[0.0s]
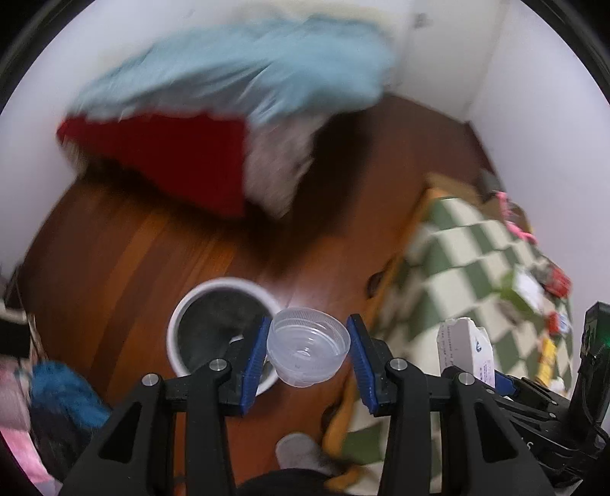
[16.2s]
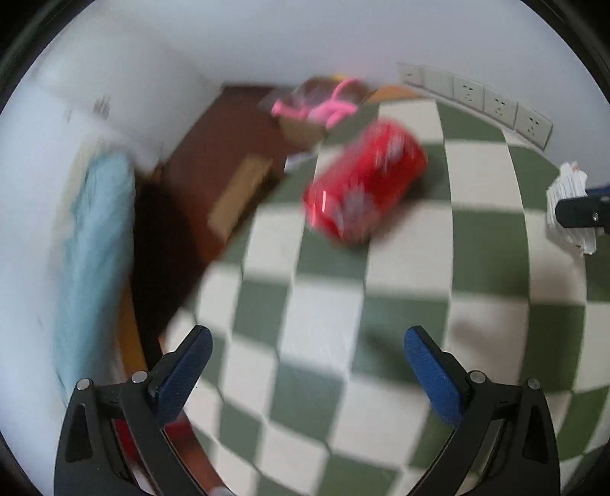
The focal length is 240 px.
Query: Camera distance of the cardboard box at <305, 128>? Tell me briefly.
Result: The camera depth at the cardboard box at <305, 128> is 666mm.
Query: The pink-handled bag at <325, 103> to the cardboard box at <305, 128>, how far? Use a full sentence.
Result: distance from the pink-handled bag at <325, 103> to the cardboard box at <305, 128> is roughly 105mm
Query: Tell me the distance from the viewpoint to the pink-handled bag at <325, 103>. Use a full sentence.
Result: In camera coordinates, the pink-handled bag at <325, 103> has a depth of 600mm.
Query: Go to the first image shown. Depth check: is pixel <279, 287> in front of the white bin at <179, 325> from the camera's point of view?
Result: no
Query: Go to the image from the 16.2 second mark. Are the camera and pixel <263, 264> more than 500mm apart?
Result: no
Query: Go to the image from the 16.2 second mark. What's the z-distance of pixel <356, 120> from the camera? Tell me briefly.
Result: The distance between the lens and pixel <356, 120> is 232mm.
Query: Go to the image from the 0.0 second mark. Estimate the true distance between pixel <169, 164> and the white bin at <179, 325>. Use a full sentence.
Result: The straight-line distance between pixel <169, 164> and the white bin at <179, 325> is 586mm.
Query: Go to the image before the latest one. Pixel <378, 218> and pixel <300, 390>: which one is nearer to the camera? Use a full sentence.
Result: Checking pixel <378, 218> against pixel <300, 390>, the one with less depth is pixel <300, 390>.
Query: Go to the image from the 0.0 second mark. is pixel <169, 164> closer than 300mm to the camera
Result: no
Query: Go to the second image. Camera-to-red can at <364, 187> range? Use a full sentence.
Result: Seen from the camera, the red can at <364, 187> lies at a depth of 152mm.
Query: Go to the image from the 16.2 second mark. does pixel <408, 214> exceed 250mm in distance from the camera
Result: no
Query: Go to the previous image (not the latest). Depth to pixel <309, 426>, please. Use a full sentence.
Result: Relative to the camera, pixel <309, 426> sits at a depth of 559mm.
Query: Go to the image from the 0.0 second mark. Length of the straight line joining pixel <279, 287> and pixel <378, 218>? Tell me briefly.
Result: The 3D distance between pixel <279, 287> and pixel <378, 218> comes to 516mm.
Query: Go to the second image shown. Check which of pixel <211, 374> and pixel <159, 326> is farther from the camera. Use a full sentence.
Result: Of the pair pixel <211, 374> and pixel <159, 326>, the one farther out is pixel <159, 326>.
